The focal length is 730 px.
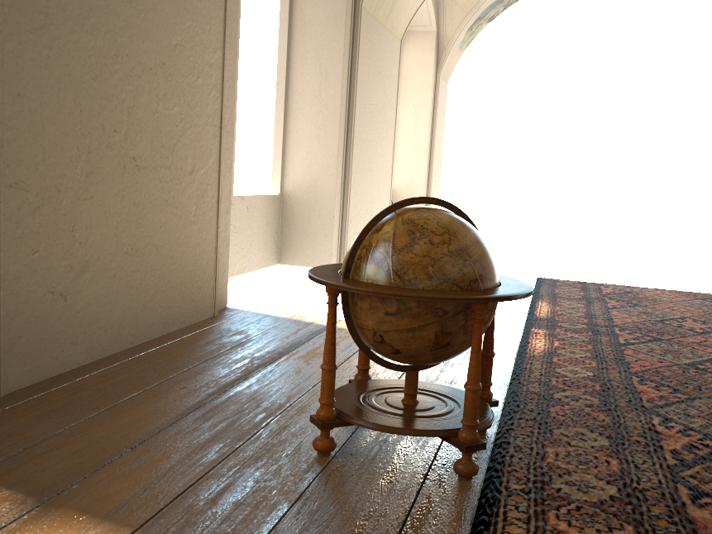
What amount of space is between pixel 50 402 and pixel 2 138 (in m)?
1.66

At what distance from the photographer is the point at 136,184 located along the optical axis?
5931 millimetres

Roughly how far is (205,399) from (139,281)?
1685 mm

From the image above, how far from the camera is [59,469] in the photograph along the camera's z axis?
3.63m

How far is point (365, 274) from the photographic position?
3898 mm

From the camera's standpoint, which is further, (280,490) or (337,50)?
(337,50)

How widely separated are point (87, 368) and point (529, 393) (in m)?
3.27

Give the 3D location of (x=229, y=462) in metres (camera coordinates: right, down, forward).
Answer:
(-0.67, 1.03, 3.85)

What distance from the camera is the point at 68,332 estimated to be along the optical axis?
5.26m

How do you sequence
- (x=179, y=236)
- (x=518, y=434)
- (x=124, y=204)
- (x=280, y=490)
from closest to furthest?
(x=280, y=490) < (x=518, y=434) < (x=124, y=204) < (x=179, y=236)

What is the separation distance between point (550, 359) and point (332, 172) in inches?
234

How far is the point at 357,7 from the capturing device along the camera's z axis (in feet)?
38.0

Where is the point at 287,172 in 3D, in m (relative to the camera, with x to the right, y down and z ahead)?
(-1.10, -1.52, 11.76)

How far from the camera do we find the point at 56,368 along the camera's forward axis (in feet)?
17.0

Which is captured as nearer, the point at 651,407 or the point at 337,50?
the point at 651,407

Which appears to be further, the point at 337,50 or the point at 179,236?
the point at 337,50

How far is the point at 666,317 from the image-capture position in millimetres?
9050

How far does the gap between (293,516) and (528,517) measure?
1083 mm

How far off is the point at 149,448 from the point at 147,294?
2.50 metres

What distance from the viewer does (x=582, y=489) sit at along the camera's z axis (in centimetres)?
374

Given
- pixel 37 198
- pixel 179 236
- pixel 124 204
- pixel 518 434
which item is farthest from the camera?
pixel 179 236

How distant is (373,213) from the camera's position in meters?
13.7

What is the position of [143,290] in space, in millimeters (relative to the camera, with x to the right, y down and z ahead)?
(-1802, 200, 6189)
